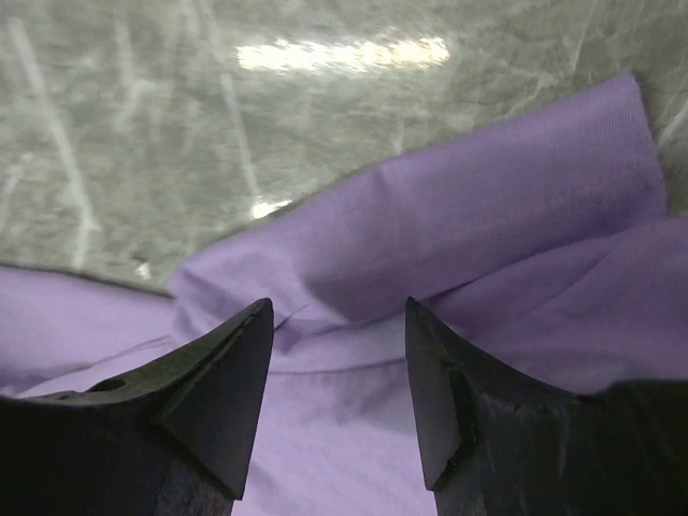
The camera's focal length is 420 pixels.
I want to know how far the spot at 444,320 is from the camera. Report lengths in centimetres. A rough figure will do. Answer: approximately 16 centimetres
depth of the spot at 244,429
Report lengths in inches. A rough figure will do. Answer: approximately 4 inches
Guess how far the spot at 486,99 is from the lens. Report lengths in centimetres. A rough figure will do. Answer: approximately 13 centimetres
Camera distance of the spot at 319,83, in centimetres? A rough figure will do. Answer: approximately 15 centimetres
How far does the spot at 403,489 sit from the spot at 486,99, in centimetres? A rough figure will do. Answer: approximately 19 centimetres
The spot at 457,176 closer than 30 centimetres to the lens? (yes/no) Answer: yes
